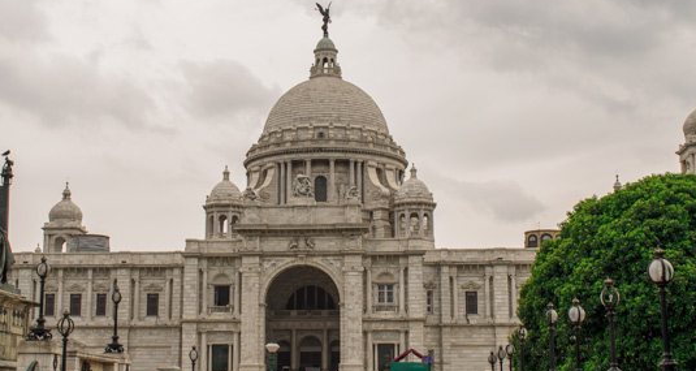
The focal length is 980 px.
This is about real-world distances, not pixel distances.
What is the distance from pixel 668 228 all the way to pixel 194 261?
1555 inches

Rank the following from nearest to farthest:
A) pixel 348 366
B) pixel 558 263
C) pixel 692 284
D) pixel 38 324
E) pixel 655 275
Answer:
1. pixel 655 275
2. pixel 38 324
3. pixel 692 284
4. pixel 558 263
5. pixel 348 366

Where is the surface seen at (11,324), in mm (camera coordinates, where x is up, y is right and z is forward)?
(-3526, -8535, 24496)

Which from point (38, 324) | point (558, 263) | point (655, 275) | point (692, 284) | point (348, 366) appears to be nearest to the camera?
point (655, 275)

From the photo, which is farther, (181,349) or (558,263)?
(181,349)

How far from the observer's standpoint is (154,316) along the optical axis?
2878 inches

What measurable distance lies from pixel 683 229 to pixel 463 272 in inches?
1534

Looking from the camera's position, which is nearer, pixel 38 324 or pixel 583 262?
pixel 38 324

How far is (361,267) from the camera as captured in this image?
65975 millimetres

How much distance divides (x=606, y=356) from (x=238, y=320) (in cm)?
3526

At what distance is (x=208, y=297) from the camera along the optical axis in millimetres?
67390

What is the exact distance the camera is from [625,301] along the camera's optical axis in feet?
113

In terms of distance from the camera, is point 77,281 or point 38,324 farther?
point 77,281

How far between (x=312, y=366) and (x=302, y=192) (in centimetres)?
1336

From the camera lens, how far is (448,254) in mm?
73863

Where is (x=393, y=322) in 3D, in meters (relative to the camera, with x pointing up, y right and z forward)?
(-9.26, 3.08, 66.29)

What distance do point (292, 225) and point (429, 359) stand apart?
42.1ft

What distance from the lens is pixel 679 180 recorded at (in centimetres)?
3811

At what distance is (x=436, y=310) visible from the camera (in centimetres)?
7271

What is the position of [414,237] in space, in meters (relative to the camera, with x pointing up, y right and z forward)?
(-3.68, 4.67, 69.11)

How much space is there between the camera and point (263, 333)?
215 feet

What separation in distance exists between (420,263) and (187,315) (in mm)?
16397

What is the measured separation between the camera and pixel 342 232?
66538 mm
